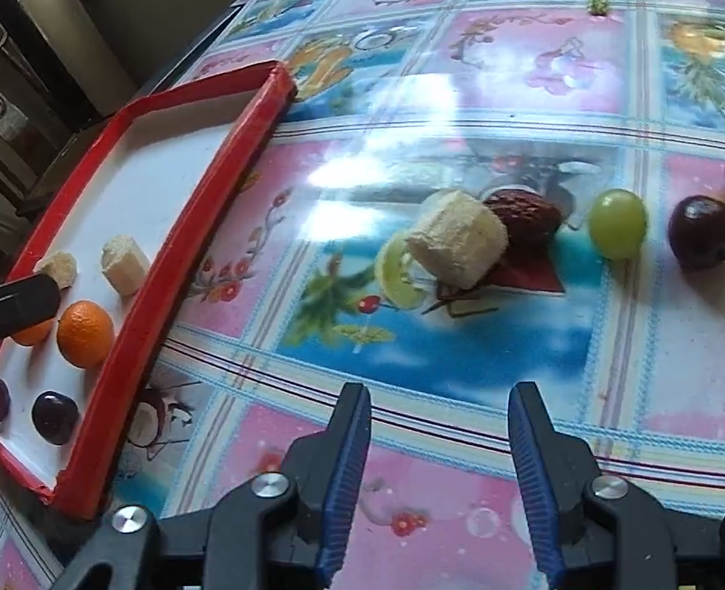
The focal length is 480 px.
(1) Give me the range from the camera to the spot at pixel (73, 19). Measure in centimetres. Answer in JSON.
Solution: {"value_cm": 140.0}
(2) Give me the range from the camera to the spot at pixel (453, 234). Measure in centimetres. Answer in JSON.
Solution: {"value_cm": 16.0}
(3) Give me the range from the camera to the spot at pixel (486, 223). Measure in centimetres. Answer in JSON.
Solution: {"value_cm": 16.0}
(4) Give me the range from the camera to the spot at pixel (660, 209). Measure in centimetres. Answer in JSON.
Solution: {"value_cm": 16.1}
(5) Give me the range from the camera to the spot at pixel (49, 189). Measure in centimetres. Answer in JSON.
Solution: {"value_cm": 126.3}
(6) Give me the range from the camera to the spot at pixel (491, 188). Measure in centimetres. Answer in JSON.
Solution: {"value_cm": 20.0}
